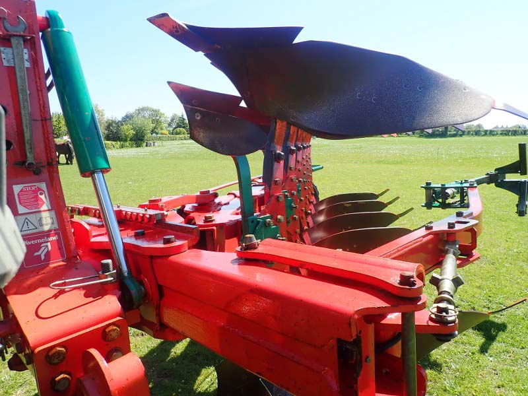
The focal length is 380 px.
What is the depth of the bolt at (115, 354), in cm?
100.0
